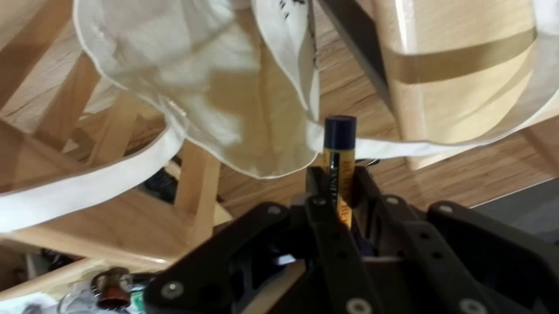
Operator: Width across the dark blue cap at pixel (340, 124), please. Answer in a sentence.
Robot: The dark blue cap at pixel (340, 124) is roughly 1.5 cm across.
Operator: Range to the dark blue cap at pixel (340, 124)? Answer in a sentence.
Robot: The camera is separated from the dark blue cap at pixel (340, 124) by 15.8 cm.
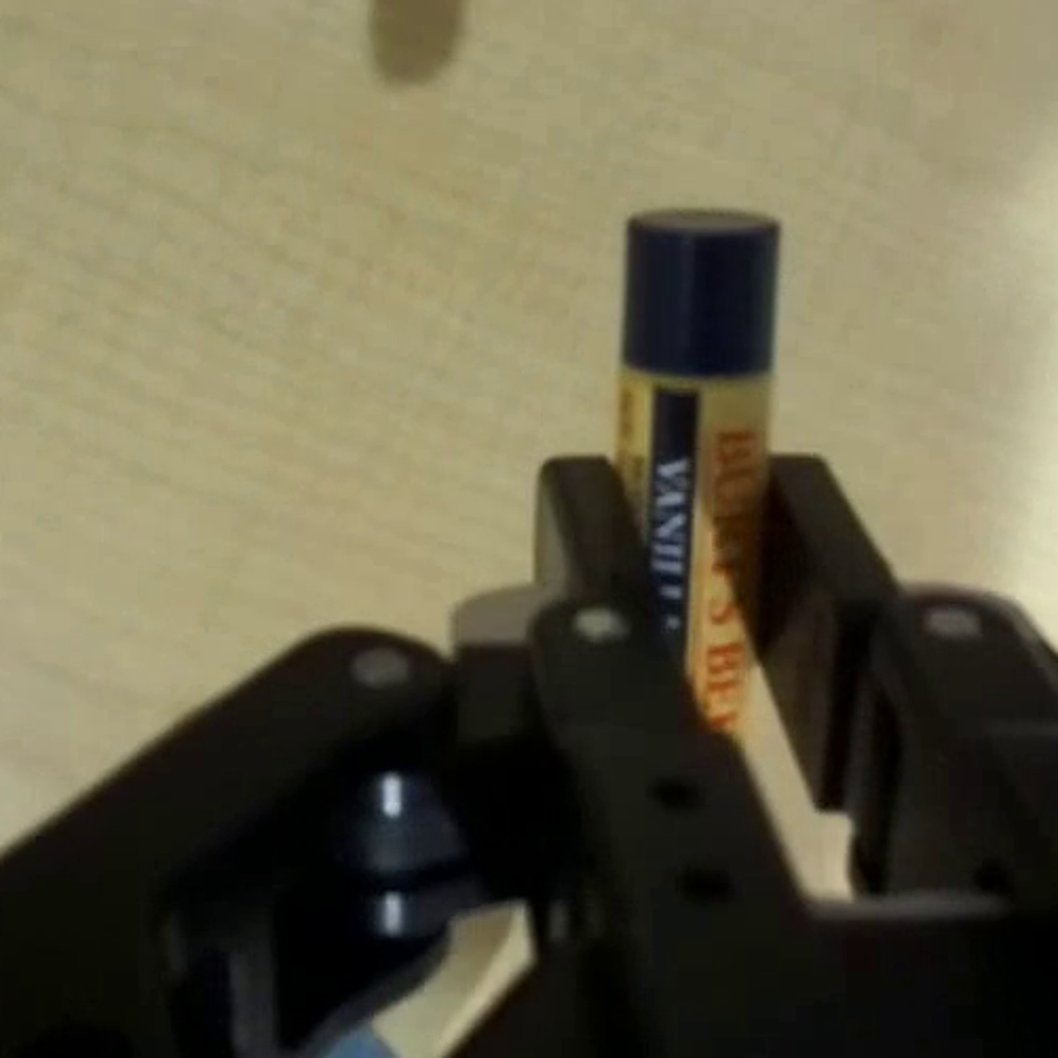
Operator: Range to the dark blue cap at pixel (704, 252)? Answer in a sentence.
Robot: The camera is separated from the dark blue cap at pixel (704, 252) by 15.2 cm.
